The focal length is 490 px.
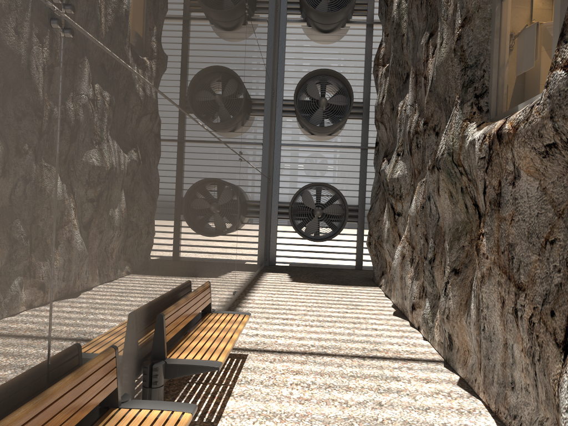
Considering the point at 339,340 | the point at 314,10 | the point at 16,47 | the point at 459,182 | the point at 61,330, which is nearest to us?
the point at 16,47

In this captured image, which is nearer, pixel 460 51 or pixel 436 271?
pixel 460 51

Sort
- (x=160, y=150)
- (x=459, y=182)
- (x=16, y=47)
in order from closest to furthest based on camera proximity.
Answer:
(x=16, y=47), (x=160, y=150), (x=459, y=182)

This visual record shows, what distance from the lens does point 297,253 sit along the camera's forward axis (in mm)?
14694

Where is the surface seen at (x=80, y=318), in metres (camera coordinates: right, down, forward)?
(-1.12, 0.58, 2.71)

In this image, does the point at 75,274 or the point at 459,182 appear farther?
the point at 459,182

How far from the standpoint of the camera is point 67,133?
2469mm

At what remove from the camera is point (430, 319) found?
648cm

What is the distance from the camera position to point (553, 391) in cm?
311

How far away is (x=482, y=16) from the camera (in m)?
4.99

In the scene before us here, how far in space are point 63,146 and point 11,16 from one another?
65 centimetres

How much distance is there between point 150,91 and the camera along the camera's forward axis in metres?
3.67

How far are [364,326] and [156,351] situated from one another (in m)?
4.01

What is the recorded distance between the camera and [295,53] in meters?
14.7

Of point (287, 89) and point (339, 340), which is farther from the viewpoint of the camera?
point (287, 89)

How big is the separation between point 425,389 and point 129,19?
159 inches

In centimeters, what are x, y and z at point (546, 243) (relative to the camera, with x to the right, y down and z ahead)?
(182, 21, 341)

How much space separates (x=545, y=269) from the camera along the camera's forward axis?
339 cm

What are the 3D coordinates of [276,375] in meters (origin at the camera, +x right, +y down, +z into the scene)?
(-0.07, 1.61, 4.86)

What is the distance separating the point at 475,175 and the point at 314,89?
9.71 m

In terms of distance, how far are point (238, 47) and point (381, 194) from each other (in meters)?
5.30

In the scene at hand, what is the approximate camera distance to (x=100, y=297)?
9.68 ft

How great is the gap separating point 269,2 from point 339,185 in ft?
17.7
